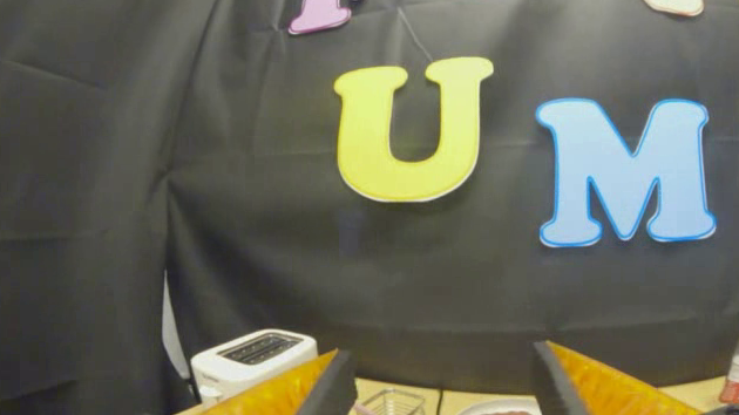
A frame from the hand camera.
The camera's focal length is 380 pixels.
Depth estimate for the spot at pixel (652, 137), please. About 22.5 in
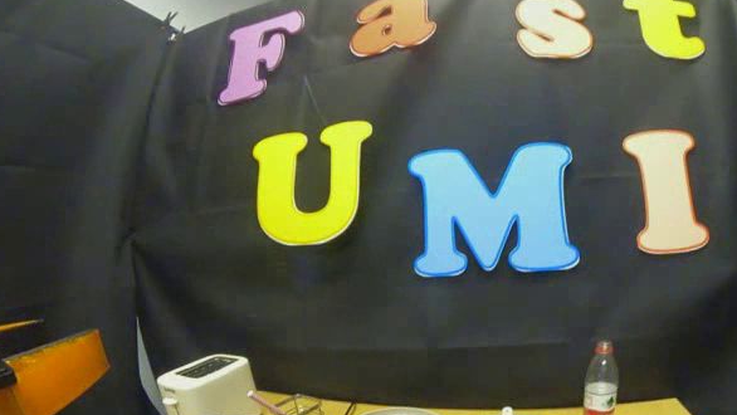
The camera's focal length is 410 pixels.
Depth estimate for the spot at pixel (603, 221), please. About 28.2 in
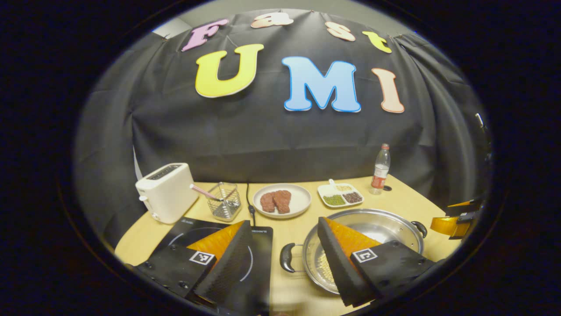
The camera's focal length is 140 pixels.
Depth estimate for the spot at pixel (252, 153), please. About 24.2 in
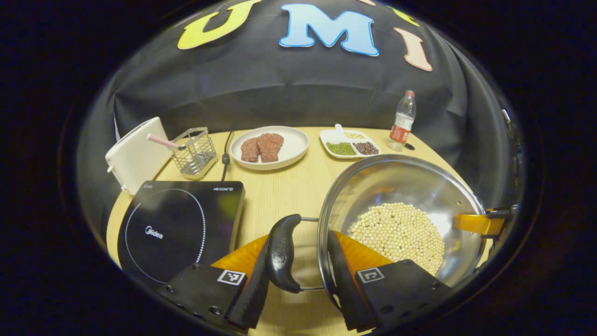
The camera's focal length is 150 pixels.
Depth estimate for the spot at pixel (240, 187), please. About 8.8 in
